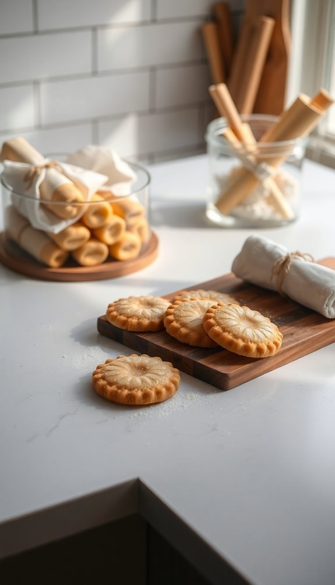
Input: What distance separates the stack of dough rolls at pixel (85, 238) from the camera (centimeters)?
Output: It's about 109.5 cm away.
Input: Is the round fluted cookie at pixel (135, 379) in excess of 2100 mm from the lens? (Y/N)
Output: N
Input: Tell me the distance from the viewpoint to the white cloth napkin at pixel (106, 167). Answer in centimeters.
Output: Around 114.6 cm.
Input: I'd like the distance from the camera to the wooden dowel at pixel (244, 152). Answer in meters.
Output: Its depth is about 1.198 m.
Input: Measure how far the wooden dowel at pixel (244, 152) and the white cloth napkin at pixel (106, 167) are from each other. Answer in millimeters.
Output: It comes to 159 mm.
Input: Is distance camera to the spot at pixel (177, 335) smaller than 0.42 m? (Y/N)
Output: N
